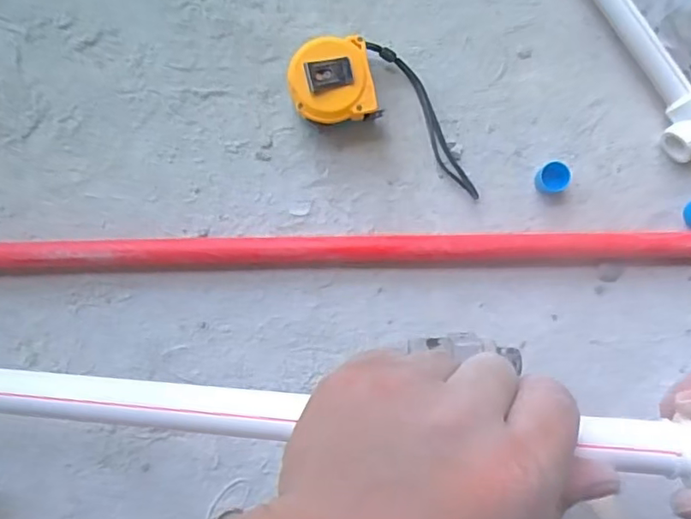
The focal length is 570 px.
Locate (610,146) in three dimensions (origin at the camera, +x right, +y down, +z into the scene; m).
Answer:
(0.215, -0.092, 0.458)

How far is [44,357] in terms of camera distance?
463mm

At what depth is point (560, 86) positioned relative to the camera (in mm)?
458

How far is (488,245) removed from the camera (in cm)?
43.8

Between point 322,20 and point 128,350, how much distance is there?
0.310 metres

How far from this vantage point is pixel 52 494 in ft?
1.472

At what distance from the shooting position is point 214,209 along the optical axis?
1.508 feet

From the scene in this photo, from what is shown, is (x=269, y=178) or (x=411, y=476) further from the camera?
(x=269, y=178)

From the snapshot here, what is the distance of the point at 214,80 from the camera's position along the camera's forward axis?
1.509 feet

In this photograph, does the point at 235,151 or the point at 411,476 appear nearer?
the point at 411,476

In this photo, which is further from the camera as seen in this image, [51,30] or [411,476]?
[51,30]

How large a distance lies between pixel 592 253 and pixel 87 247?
0.391 metres

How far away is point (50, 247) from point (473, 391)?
376mm

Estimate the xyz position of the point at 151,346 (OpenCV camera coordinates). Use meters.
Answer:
(-0.157, 0.070, 0.459)

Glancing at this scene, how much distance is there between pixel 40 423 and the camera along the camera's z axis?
445 millimetres

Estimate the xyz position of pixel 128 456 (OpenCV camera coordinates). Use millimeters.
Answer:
(-172, 157, 452)

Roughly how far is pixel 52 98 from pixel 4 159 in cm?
6.3

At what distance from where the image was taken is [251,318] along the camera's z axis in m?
0.455

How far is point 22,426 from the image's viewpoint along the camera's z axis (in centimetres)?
44.5

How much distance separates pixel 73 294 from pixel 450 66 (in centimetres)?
35.5

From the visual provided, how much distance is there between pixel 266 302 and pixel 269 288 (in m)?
0.012
